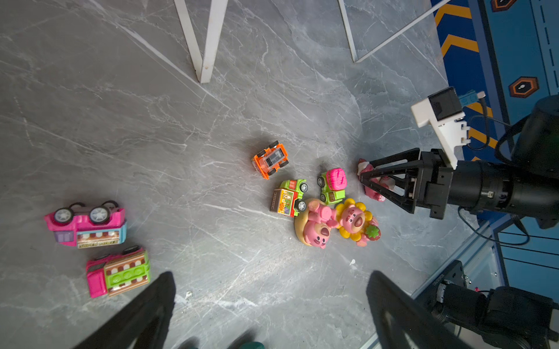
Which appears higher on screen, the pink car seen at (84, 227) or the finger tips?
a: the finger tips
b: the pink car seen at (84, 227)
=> b
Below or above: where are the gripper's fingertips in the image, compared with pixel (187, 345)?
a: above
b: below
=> a
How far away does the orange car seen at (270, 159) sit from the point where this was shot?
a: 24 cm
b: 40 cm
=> a
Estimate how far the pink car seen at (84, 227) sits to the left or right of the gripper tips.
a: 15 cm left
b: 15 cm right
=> a
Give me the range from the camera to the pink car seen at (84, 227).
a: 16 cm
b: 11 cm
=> a
